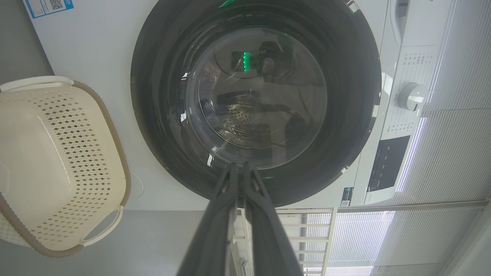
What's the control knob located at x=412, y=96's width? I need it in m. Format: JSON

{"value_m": 0.056}

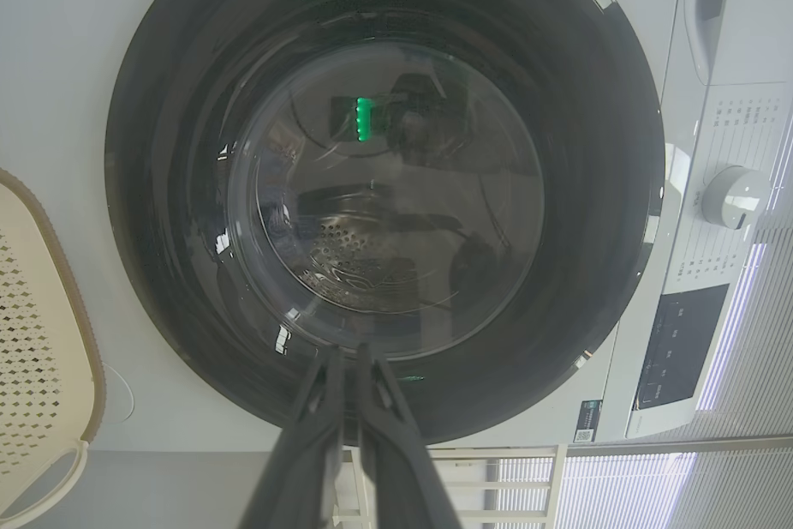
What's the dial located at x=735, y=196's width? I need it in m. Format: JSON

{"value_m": 0.059}

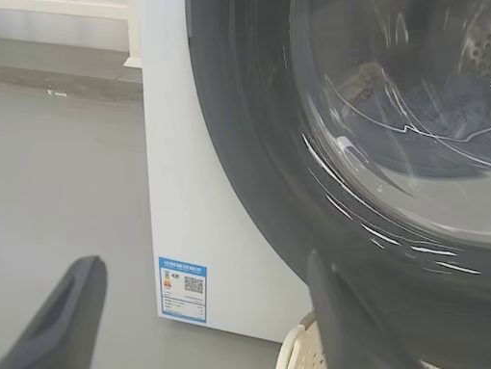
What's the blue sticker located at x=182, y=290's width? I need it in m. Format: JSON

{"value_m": 0.070}

